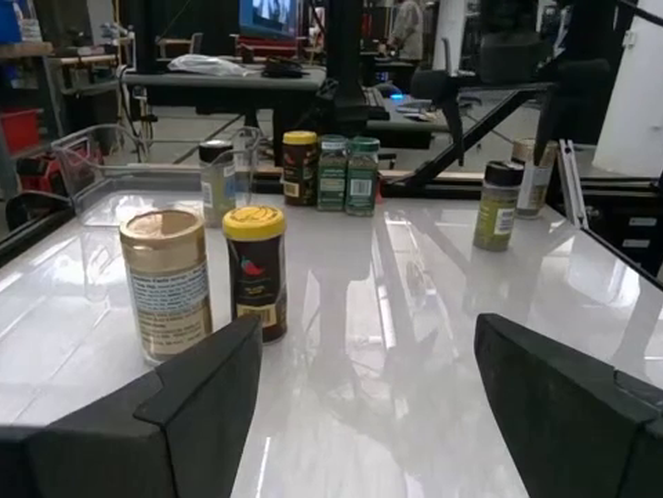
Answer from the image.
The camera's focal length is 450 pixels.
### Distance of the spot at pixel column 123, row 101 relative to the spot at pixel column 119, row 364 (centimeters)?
The distance is about 92.8 cm.

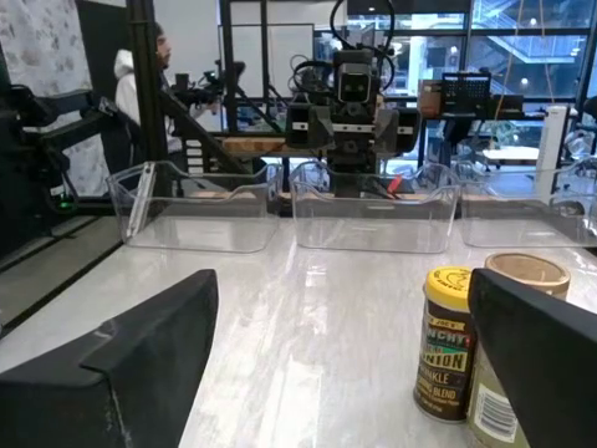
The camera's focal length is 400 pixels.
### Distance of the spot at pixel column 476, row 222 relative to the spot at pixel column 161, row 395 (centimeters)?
The distance is about 58.3 cm.

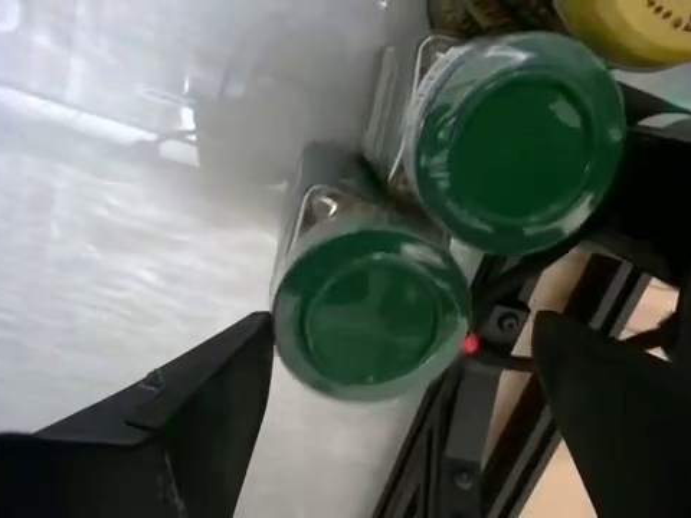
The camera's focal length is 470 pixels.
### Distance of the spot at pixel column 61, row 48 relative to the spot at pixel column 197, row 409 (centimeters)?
The distance is about 16.8 cm.

